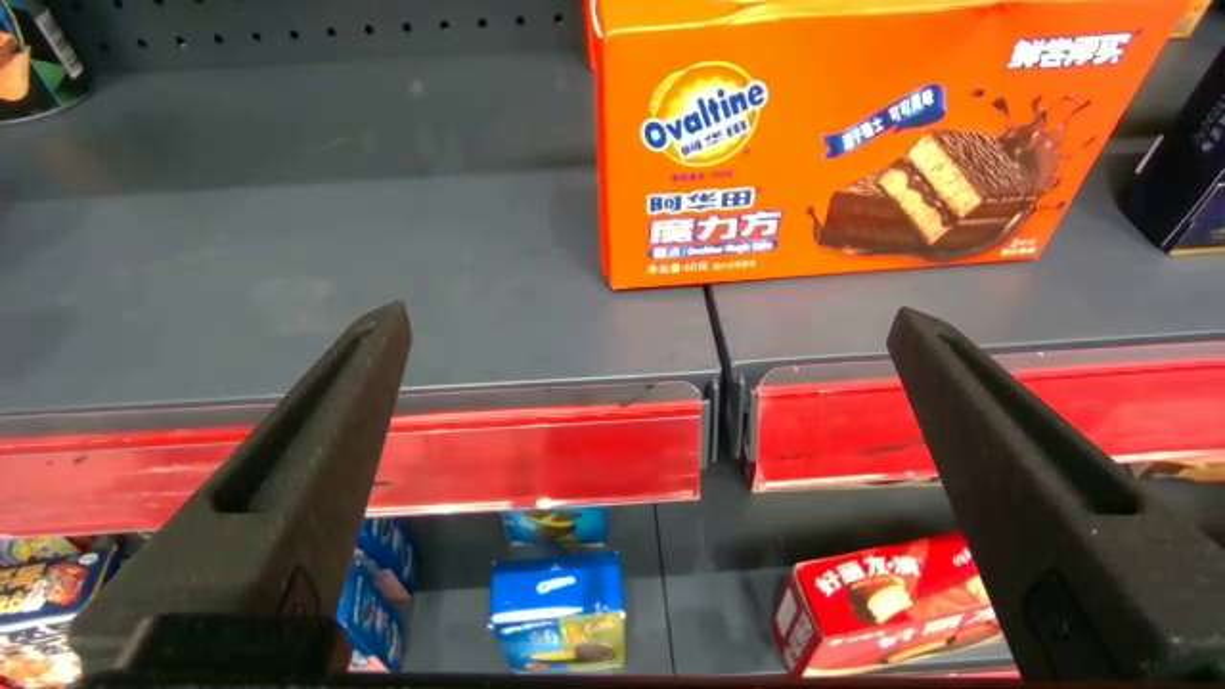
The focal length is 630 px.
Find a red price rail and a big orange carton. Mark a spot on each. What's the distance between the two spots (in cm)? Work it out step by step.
Red price rail: at (479, 450), depth ≈ 22.3 cm
Big orange carton: at (862, 146), depth ≈ 21.0 cm
Difference in the image plane ≈ 16.8 cm
Depth difference = 22.3 - 21.0 = 1.3 cm
Straight-line distance = √(difference in the image plane² + depth difference²) = √(16.8² + 1.3²) = 16.9 cm
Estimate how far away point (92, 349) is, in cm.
24.6
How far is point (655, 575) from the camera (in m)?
0.594
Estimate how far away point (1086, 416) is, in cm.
22.3
